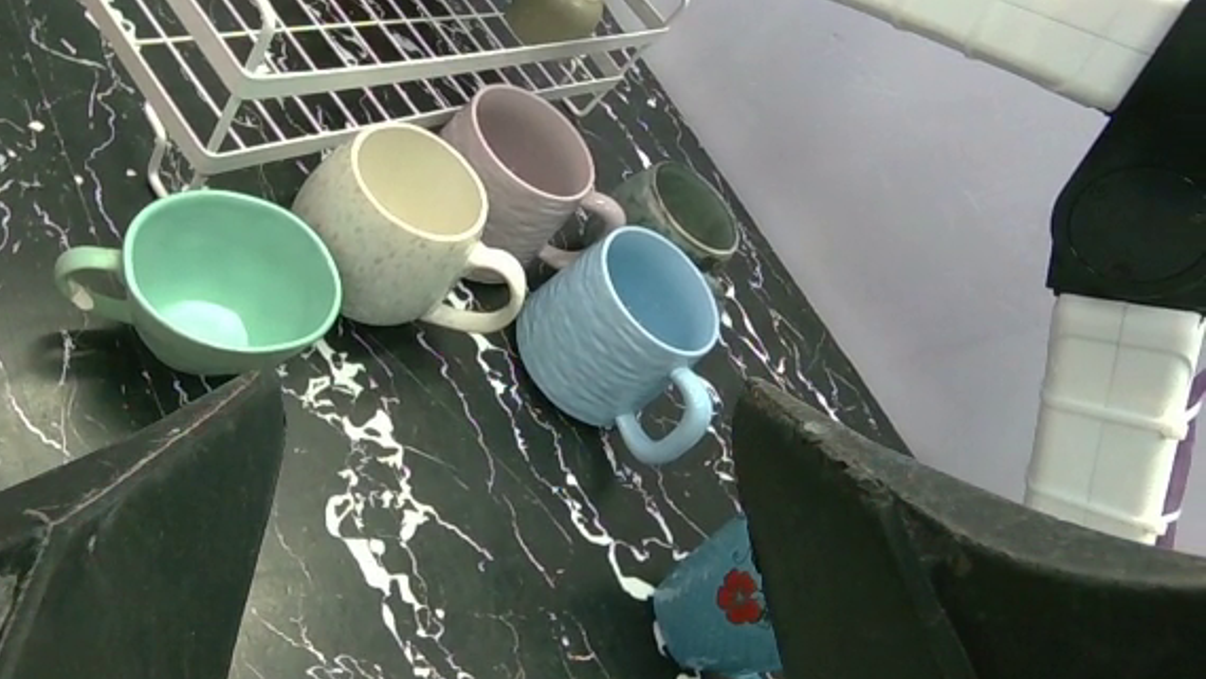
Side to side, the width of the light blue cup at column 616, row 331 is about 11.8 centimeters.
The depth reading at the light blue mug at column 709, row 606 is 42.0 centimeters.
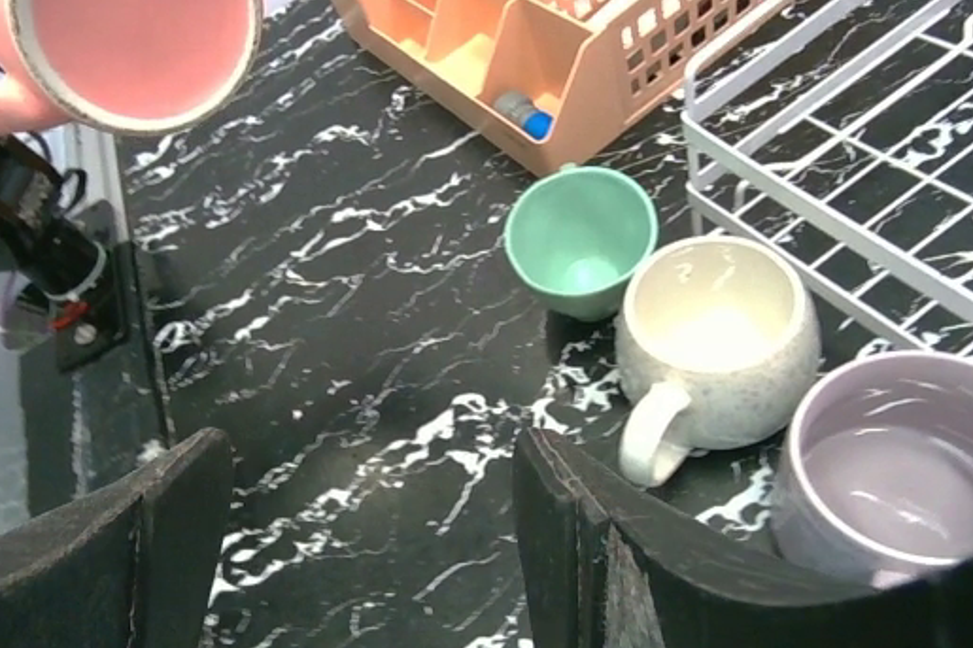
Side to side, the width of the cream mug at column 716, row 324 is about 8.9 centimeters.
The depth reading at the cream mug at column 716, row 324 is 37.6 centimeters.
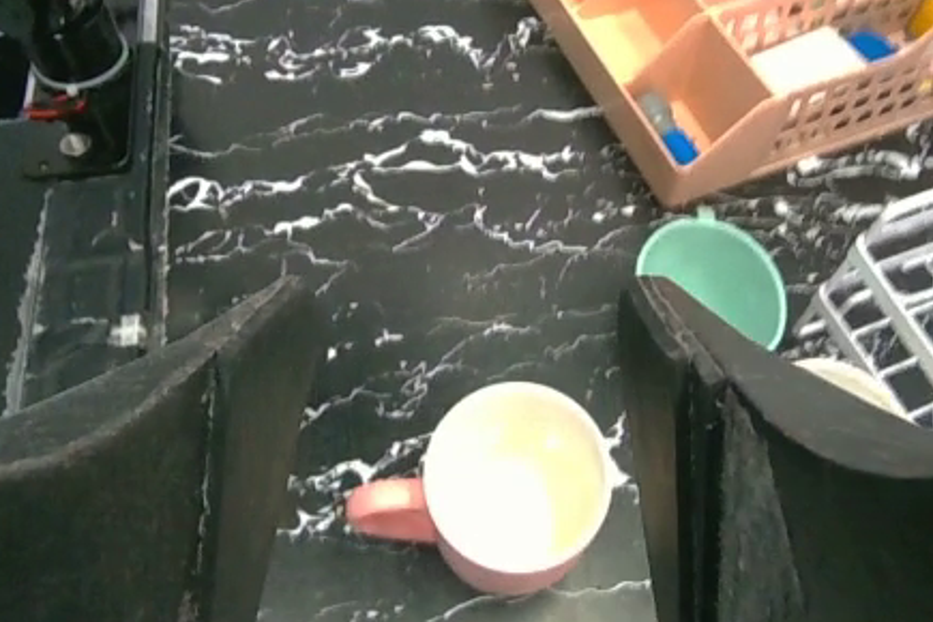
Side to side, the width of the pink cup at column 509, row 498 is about 8.6 centimeters.
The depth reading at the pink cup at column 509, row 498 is 38.0 centimeters.
